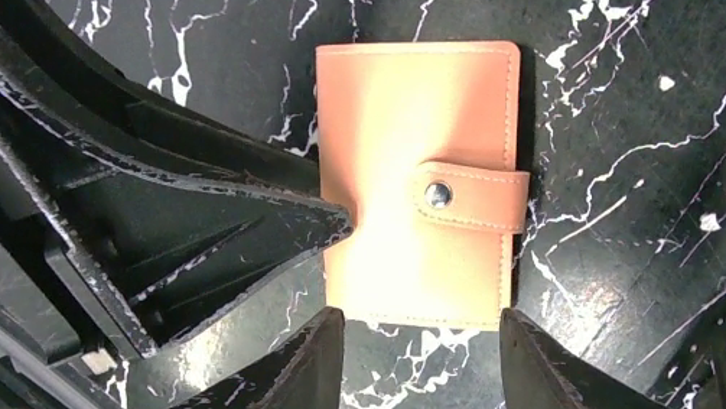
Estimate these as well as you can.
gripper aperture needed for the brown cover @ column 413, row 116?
Around 7.8 cm across.
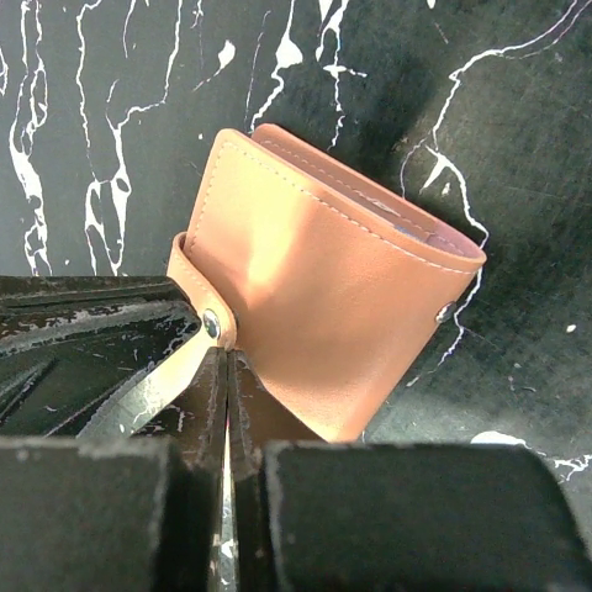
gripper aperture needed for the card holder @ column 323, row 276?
Around 7.6 cm across.
